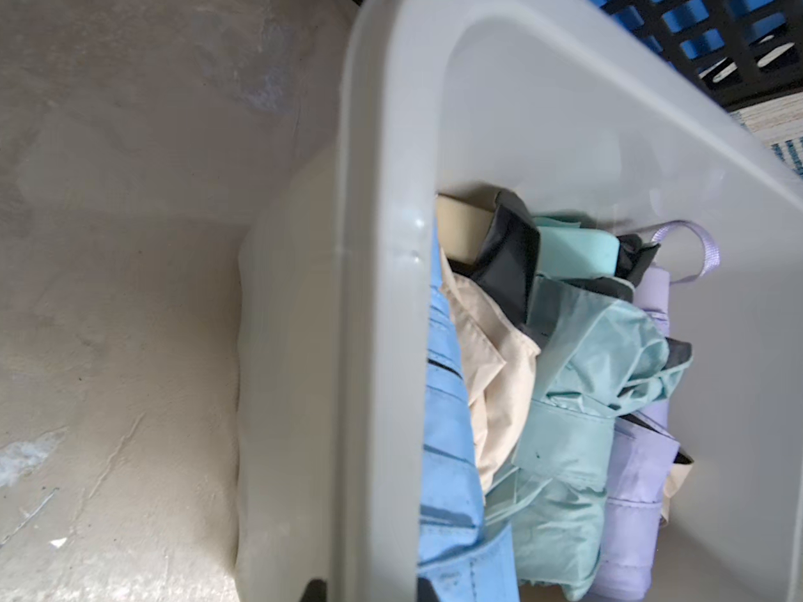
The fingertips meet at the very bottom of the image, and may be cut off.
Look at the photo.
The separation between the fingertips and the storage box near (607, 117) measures 142 mm.
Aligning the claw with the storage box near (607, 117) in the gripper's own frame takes 71 mm right and 90 mm up.
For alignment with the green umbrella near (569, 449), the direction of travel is right.
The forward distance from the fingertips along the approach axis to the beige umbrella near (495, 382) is 91 mm.
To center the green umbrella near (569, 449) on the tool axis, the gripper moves 89 mm right and 34 mm down.
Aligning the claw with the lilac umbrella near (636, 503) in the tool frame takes 139 mm right and 78 mm down.
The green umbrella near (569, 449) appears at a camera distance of 193 mm.
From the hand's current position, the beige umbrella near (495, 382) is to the right.
